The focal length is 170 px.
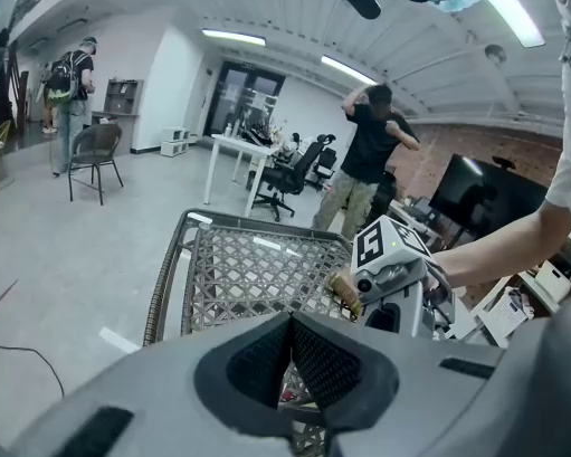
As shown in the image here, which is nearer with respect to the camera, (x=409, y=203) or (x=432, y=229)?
(x=432, y=229)

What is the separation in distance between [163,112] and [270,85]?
287.8cm

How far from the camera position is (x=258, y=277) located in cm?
37.0

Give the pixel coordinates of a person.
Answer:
(367, 158)

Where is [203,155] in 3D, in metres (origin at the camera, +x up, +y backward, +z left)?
(1.669, -3.494, 1.869)

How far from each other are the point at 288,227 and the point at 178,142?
357.2 centimetres

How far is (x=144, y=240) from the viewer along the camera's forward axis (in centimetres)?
105.4

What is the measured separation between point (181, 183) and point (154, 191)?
1.446ft

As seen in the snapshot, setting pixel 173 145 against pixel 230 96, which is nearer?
pixel 173 145

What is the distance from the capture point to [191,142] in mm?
3833

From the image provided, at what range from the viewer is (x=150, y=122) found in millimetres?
2333

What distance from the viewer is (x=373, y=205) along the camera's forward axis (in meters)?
2.084

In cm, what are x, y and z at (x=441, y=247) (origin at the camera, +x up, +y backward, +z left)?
(-22.7, -160.1, -189.0)

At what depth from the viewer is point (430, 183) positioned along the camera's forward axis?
2179 millimetres

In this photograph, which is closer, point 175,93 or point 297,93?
point 175,93

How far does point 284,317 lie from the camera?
0.099 metres

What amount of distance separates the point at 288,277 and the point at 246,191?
91.33 inches

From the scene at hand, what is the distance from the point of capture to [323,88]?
369.7 cm
